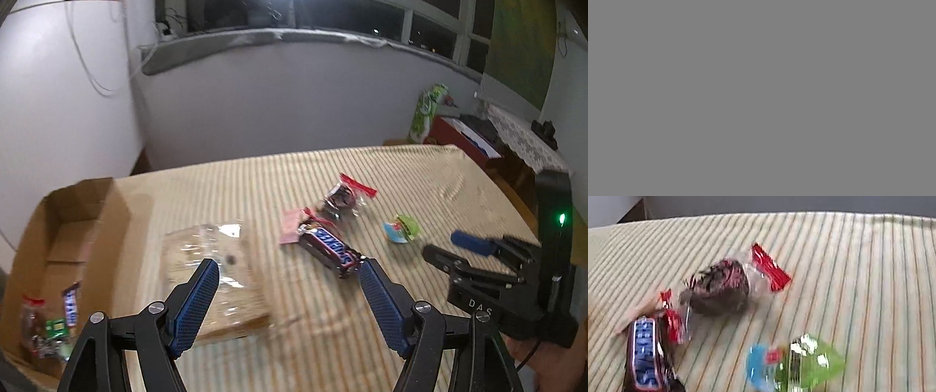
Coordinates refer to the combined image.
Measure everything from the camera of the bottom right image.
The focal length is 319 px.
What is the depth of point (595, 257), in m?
0.281
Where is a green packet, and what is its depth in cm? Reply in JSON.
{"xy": [801, 364], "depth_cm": 16.3}
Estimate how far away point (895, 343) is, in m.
0.188
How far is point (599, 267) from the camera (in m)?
0.266
